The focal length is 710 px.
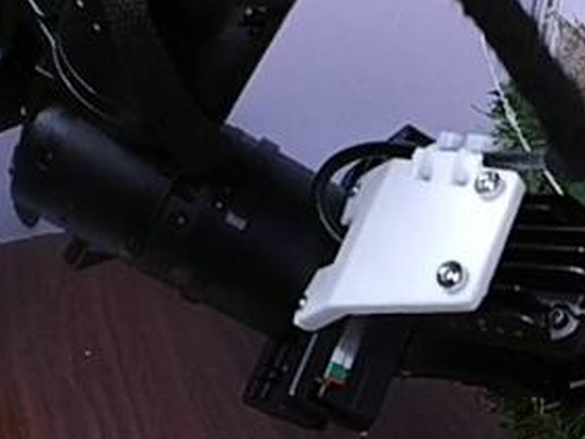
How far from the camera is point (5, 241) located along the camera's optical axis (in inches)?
28.85

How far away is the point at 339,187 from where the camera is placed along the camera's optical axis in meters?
0.223

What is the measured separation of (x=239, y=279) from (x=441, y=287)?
75mm

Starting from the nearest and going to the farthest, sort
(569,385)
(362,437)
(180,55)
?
1. (180,55)
2. (569,385)
3. (362,437)

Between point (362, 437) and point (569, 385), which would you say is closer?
point (569, 385)

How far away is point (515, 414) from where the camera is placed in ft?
0.936

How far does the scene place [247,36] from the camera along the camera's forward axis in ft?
0.537

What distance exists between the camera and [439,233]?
0.552 feet

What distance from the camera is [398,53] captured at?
86.0 cm

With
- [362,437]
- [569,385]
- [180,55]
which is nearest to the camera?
[180,55]

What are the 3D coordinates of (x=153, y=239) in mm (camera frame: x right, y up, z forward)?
(-42, -5, 210)

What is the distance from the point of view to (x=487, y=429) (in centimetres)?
52.3

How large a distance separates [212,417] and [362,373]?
13.97 inches

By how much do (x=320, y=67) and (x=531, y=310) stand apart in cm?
70.9

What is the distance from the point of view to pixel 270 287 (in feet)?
0.702

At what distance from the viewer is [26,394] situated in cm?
54.4

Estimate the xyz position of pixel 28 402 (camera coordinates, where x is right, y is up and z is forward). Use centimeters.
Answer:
(-21.8, -14.0, 53.6)

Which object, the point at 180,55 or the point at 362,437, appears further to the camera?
the point at 362,437

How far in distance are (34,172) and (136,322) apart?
0.439m

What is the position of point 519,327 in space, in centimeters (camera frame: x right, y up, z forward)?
(5.1, -2.4, 15.3)

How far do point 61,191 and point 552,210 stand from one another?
0.455 ft

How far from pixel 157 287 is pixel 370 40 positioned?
391mm
